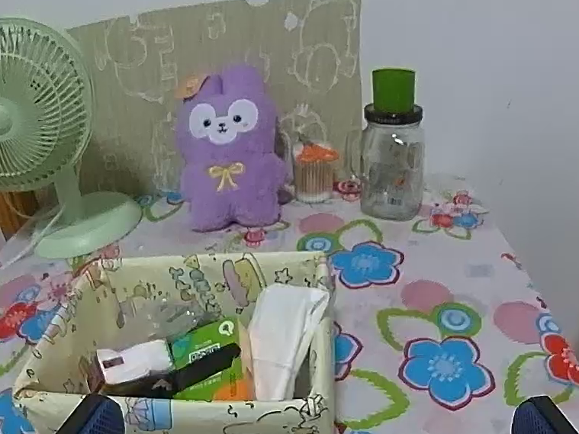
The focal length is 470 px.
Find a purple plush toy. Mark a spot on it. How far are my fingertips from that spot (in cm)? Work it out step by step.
Where the fingertips would meet: pixel (320, 394), depth ≈ 12.9 cm
Purple plush toy: pixel (233, 152), depth ≈ 57.0 cm
Forward = object depth - fingertip depth = 57.0 - 12.9 = 44.1 cm
Right of the fingertips ≈ -10.5 cm
Down from the fingertips ≈ -17.8 cm
Total distance = √(forward² + right² + down²) = √(44.1² + (-10.5)² + (-17.8)²) = 48.7 cm
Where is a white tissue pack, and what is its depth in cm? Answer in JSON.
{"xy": [287, 339], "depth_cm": 28.2}
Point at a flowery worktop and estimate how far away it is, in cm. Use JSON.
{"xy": [435, 278], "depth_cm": 48.8}
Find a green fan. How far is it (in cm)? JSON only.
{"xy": [16, 125], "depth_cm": 42.5}
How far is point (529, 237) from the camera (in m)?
0.777
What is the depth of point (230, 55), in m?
0.612
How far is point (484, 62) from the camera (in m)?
0.617
